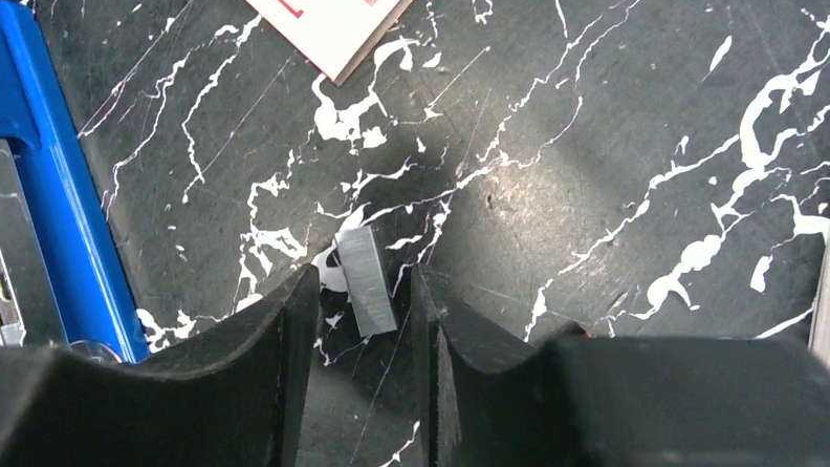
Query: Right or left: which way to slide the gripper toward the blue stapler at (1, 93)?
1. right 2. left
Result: 2
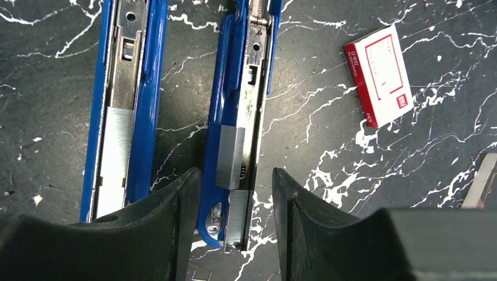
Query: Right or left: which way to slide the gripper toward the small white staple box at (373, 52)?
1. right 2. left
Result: 1
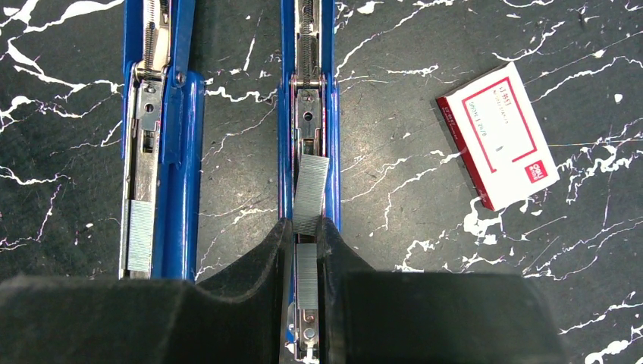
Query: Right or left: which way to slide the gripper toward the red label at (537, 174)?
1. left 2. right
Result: 2
